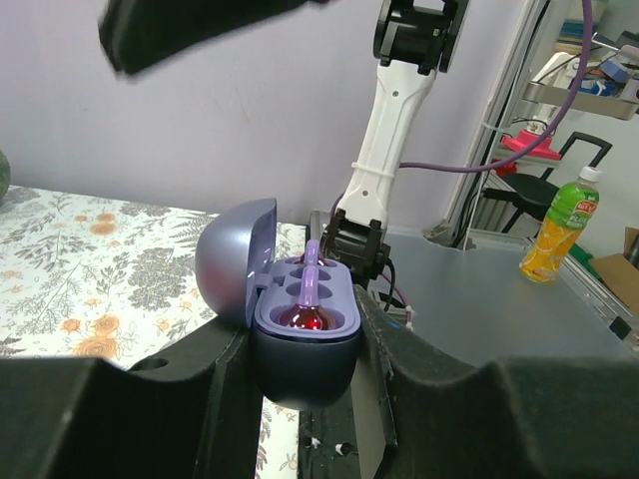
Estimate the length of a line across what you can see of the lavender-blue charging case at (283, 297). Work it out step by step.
Actual size ~ 5.3 cm
Edge pixels: (228, 211), (344, 391)
Size in pixels = sqrt((344 - 228)**2 + (391 - 211)**2) = 214 px
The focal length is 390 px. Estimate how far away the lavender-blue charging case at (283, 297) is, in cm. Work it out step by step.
Distance = focal length * actual size / size in pixels = 390 * 5.3 / 214 = 9.7 cm
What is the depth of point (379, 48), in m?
0.44
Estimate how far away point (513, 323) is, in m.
0.61
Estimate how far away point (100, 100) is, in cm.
70.2
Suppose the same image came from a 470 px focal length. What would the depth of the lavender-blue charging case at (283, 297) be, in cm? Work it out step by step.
Distance = focal length * actual size / size in pixels = 470 * 5.3 / 214 = 11.6 cm
